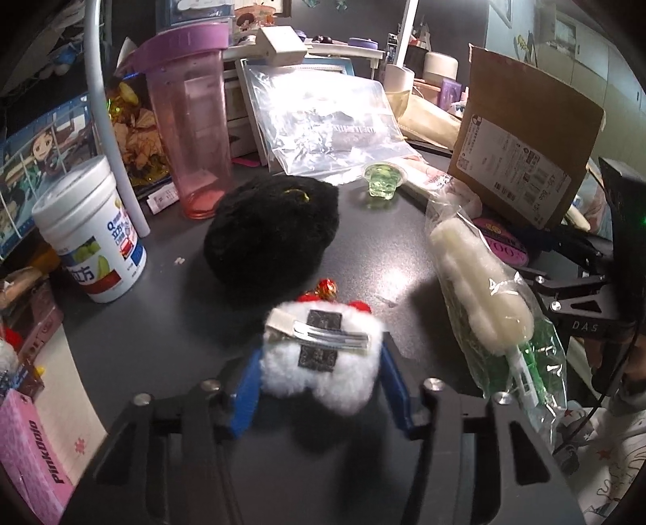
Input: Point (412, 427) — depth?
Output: 6.2 centimetres
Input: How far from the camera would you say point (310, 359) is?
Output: 9.7 centimetres
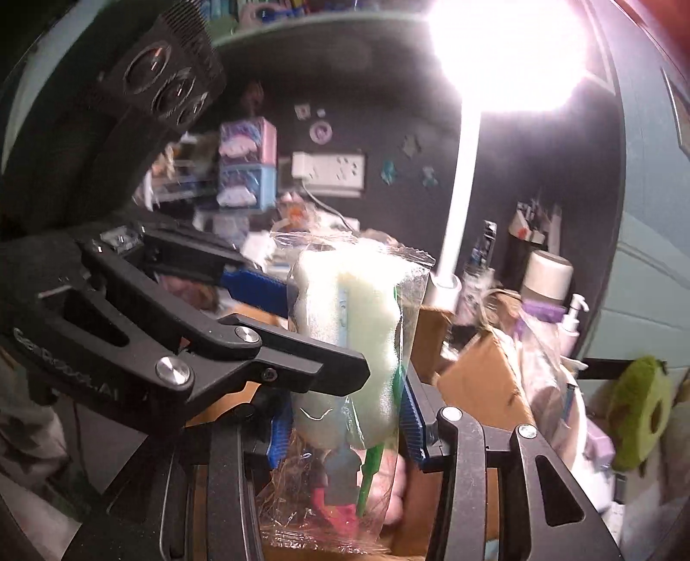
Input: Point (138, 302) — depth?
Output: 5.3 centimetres
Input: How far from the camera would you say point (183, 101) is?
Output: 7.5 centimetres
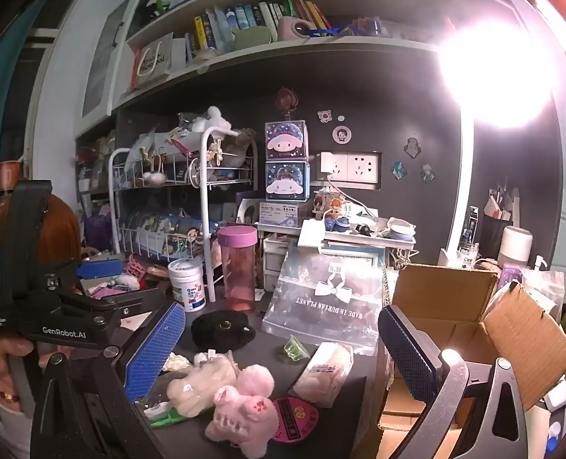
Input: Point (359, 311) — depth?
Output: 37.1 centimetres
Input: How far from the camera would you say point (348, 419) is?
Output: 19.6 centimetres
